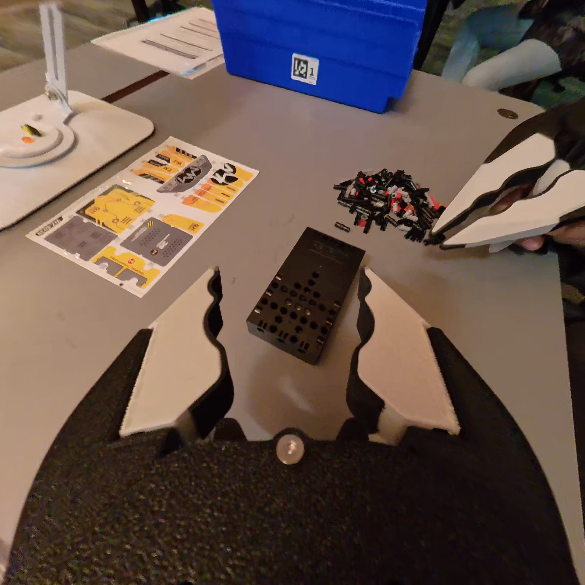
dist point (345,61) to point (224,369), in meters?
0.444
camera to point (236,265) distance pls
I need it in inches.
8.8
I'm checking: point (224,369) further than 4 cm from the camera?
Yes
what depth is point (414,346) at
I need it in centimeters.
8.2
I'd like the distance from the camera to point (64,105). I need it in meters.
0.300
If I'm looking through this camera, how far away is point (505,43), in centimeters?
135.5
